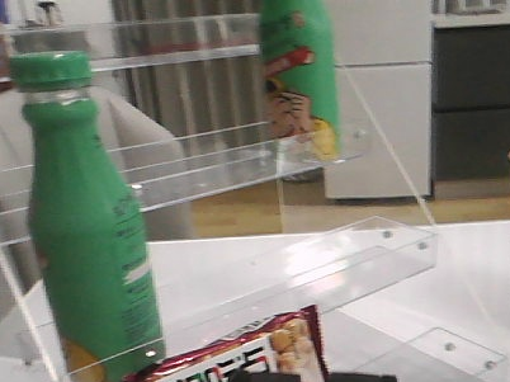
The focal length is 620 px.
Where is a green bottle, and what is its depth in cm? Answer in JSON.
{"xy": [88, 227], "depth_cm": 35.7}
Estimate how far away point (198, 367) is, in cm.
38.0
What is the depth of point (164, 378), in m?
0.37
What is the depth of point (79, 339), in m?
0.38
